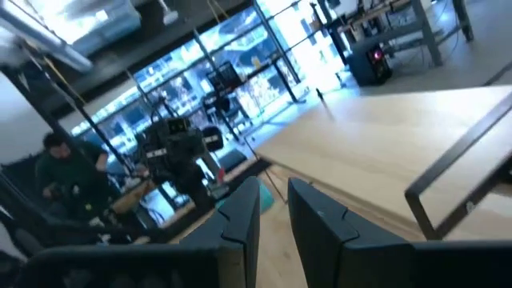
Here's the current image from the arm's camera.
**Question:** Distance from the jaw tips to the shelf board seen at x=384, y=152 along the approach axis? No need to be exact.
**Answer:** About 0.16 m along the axis.

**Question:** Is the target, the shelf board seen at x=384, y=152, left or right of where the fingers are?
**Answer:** The answer is right.

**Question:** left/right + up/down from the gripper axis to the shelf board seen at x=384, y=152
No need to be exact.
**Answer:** The gripper should go 0.13 m right and 0.05 m down.

